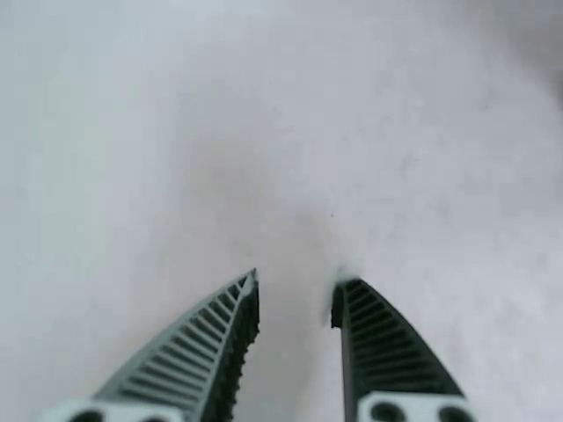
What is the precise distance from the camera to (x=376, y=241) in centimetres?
16.7

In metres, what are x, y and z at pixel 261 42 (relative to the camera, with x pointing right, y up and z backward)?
(-0.006, 0.080, -0.194)

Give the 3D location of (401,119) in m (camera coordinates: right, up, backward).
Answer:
(0.055, 0.038, -0.172)

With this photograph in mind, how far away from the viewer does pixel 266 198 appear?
0.599 feet

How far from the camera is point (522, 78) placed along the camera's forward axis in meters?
0.161

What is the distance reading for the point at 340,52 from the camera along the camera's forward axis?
0.600 feet

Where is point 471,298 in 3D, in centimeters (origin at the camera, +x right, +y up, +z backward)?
(7.6, -3.5, -15.4)

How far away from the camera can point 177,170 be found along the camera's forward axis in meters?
0.197

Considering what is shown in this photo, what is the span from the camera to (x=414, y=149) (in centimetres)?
16.8

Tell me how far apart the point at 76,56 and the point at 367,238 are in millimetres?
184

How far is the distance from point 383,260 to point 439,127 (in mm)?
60

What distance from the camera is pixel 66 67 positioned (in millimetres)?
221

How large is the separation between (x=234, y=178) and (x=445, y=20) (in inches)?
4.54

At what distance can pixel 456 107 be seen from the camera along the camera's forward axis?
16.6 centimetres

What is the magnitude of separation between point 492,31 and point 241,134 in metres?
0.116

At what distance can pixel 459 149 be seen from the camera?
163mm

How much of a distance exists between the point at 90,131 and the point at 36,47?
6.5 cm

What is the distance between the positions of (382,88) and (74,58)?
0.166 metres
